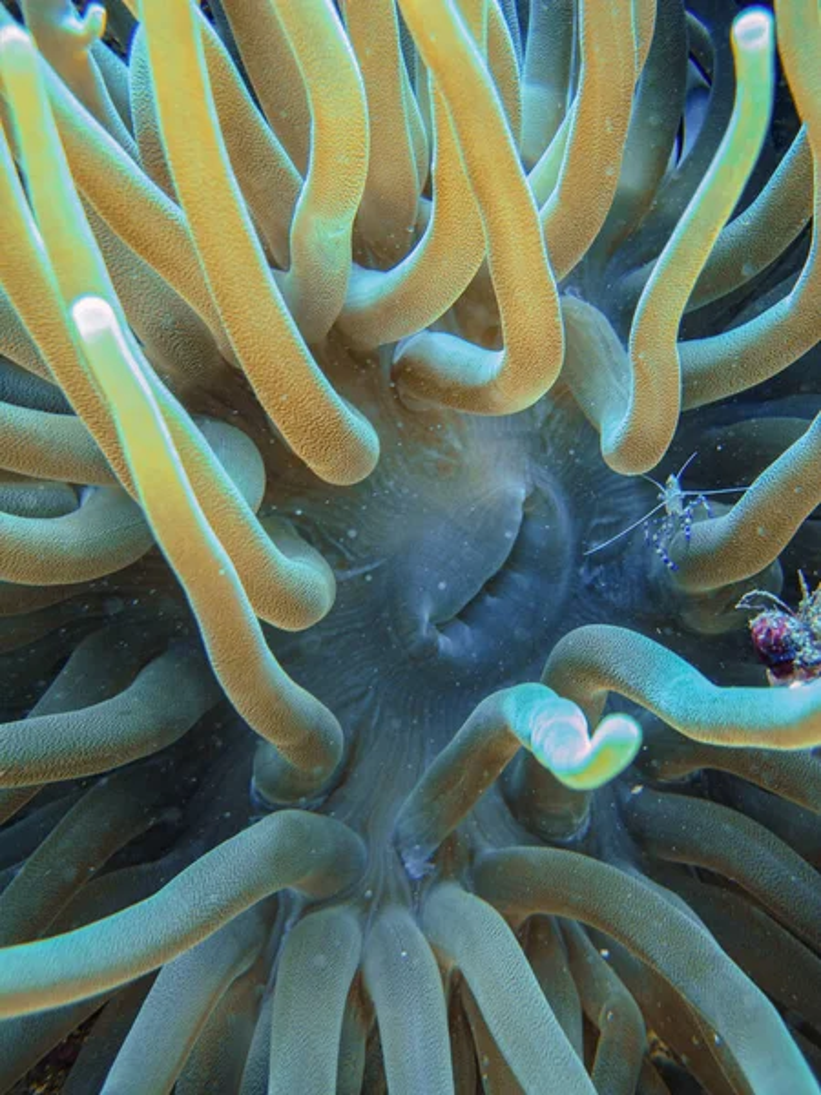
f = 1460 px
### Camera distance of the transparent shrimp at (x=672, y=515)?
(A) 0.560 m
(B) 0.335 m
B

